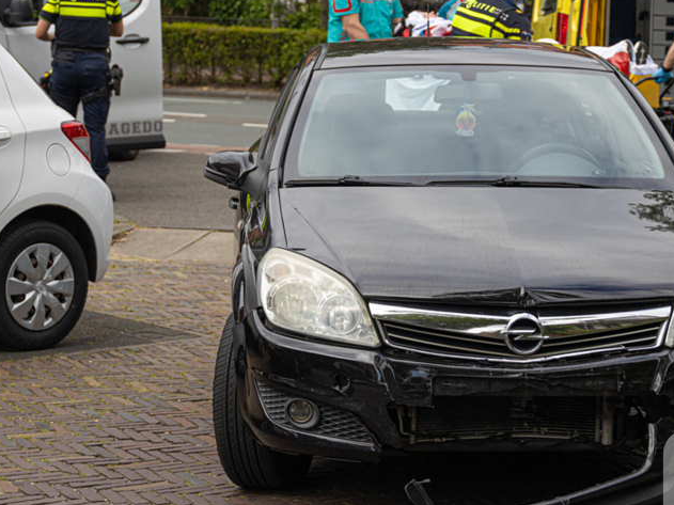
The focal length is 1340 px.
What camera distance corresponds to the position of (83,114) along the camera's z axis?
11045 millimetres

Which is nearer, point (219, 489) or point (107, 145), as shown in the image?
point (219, 489)

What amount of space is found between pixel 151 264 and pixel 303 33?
14.6m

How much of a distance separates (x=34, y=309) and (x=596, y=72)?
299 cm

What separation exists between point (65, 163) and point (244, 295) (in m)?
2.62

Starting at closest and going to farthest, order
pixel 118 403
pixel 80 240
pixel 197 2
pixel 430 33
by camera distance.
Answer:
pixel 118 403
pixel 80 240
pixel 430 33
pixel 197 2

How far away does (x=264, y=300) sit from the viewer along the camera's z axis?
4.33 metres

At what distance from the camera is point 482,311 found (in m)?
4.07

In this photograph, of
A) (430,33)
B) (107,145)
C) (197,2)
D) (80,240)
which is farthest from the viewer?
(197,2)

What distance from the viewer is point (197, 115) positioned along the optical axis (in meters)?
18.8

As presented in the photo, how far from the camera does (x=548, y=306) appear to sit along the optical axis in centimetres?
407

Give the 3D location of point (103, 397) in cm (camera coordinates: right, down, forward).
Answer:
(-103, 64, 592)

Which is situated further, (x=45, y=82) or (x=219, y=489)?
(x=45, y=82)

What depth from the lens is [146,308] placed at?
25.7ft

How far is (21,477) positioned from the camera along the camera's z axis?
4.85 m

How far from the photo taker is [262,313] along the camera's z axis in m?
4.32

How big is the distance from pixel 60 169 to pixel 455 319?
3291 mm

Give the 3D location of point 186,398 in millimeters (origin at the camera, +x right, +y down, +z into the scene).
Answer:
(-665, 647, 5930)

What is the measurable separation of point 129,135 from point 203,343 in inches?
220

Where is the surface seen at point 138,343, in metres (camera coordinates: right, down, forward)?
(-1.03, 0.47, 6.96)

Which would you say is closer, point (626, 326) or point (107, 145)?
point (626, 326)

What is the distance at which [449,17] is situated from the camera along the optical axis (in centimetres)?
1133

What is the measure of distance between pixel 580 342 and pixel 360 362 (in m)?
0.67
